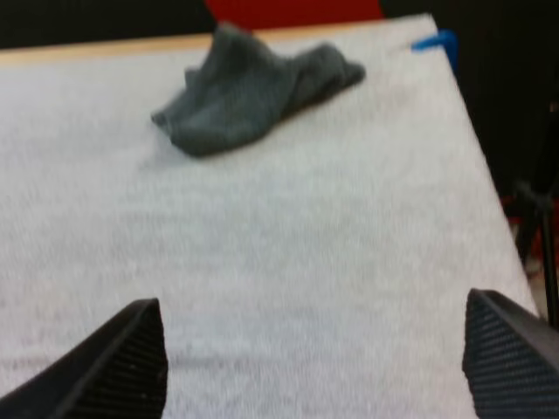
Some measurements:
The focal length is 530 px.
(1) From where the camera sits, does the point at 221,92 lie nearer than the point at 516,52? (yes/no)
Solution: yes
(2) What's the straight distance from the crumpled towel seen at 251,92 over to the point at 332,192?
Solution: 0.139 meters
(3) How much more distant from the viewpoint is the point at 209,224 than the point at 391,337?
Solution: 0.096 meters
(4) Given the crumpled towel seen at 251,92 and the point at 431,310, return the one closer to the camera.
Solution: the point at 431,310
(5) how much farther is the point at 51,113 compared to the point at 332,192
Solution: 0.141 meters
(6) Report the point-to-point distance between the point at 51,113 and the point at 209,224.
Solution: 0.283 meters
